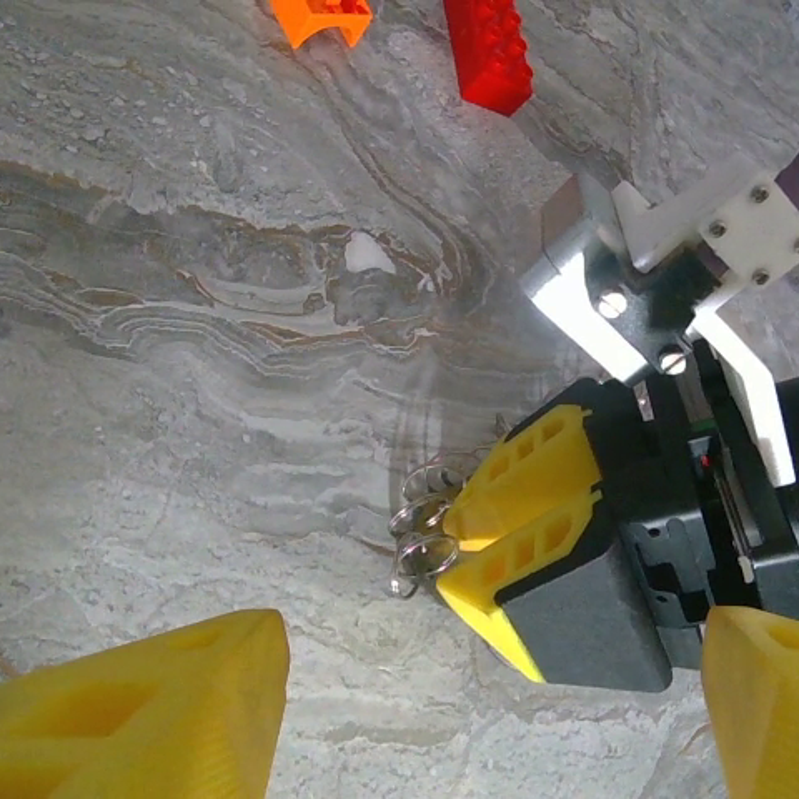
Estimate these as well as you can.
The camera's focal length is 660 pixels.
In end-effector terms, how much left/right and up/down until the tool tip points at the red block at [488, 45]? [mm]
left: 3mm, up: 91mm

How far forward along the gripper's pointing direction does the red block at [488, 45] sit relative to the gripper's fingertips? [mm]
~284mm

